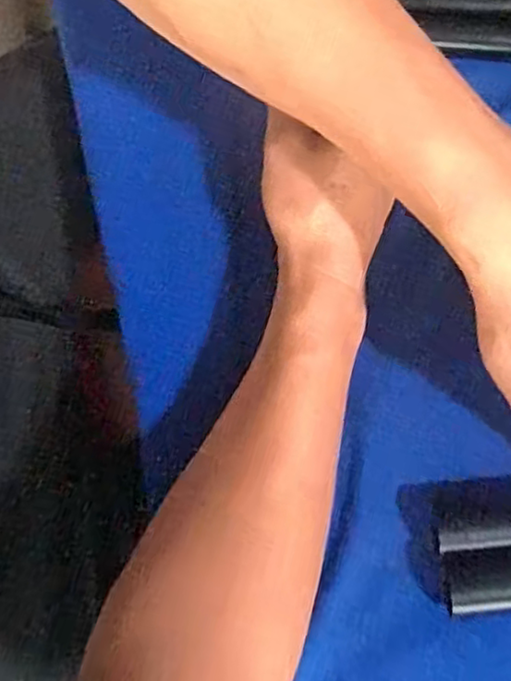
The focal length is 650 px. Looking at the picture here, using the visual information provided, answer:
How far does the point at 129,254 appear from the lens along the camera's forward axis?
0.448 m

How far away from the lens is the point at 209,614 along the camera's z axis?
0.967 ft

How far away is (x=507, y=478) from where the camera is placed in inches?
13.49

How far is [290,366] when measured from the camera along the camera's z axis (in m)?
0.309

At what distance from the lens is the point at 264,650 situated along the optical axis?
0.291 m

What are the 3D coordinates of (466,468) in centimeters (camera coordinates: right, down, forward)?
(11.4, 6.3, 35.0)

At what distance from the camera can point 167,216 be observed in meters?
0.445

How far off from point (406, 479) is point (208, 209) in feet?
0.708

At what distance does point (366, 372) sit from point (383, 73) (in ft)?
0.615

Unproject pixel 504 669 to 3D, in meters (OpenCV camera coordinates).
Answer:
(0.121, 0.150, 0.329)

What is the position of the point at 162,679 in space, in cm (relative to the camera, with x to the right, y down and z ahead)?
(-3.3, 12.5, 28.3)

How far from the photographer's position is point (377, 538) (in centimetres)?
35.7

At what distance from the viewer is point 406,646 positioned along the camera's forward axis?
0.346 metres

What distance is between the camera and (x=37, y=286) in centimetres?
49.8
